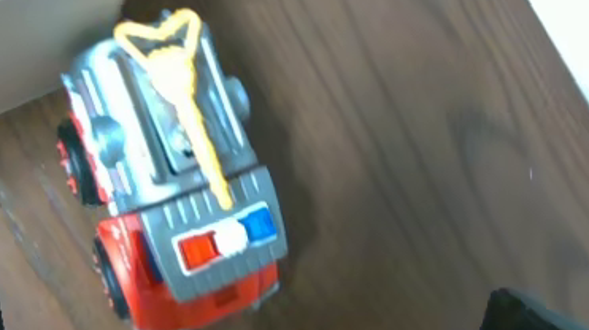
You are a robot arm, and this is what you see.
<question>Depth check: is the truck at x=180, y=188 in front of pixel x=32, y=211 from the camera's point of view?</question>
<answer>Yes</answer>
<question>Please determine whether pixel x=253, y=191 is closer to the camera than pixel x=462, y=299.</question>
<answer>Yes</answer>
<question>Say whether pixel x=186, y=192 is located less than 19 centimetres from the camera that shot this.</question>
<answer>Yes</answer>
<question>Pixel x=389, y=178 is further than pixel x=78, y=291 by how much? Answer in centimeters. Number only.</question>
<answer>7</answer>
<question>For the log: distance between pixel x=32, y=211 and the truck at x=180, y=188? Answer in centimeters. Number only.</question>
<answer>8</answer>
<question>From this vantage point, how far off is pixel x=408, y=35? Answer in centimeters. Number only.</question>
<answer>27</answer>
